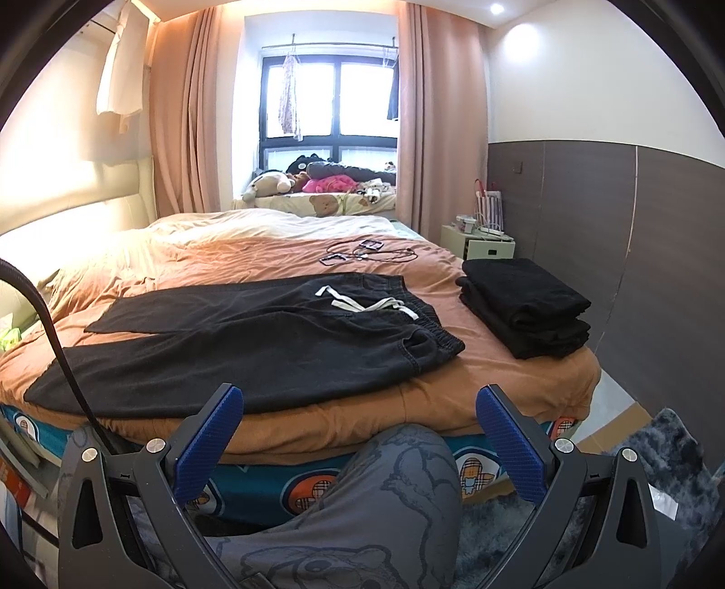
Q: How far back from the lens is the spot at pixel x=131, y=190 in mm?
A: 1237 mm.
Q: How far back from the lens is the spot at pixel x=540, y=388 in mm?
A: 361 mm.
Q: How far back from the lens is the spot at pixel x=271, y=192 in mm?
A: 1739 mm.
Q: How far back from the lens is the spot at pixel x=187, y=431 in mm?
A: 75 mm.
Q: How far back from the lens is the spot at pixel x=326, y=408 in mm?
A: 320 mm.
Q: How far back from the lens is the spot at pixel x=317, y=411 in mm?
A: 316 mm.
